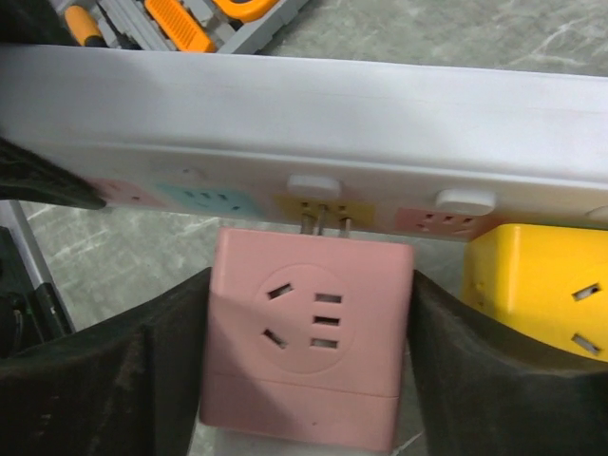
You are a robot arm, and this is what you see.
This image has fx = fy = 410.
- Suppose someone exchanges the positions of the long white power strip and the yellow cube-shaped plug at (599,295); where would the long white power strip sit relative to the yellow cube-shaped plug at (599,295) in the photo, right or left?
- right
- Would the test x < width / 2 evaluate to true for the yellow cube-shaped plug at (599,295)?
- no
